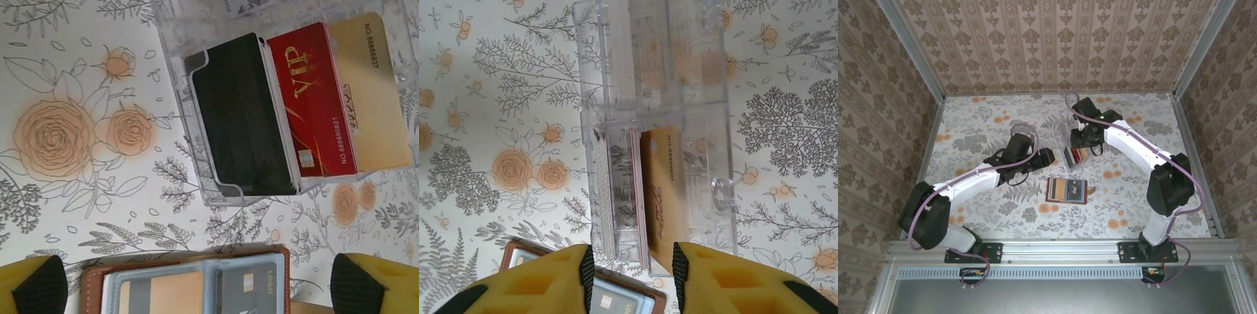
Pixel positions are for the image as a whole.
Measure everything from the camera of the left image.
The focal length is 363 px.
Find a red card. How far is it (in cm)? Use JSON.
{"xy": [313, 96], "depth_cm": 20.7}
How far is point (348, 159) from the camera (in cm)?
20.4
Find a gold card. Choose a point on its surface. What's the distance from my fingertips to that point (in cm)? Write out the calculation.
Where the fingertips would meet: pixel (197, 271), depth ≈ 9.4 cm
Gold card: pixel (369, 92), depth ≈ 20.2 cm
Forward = object depth - fingertip depth = 20.2 - 9.4 = 10.8 cm
Right of the fingertips ≈ 9.8 cm
Down from the fingertips ≈ -6.1 cm
Total distance = √(forward² + right² + down²) = √(10.8² + 9.8² + (-6.1)²) = 15.8 cm
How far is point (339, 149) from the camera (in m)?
0.205
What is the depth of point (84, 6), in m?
0.195
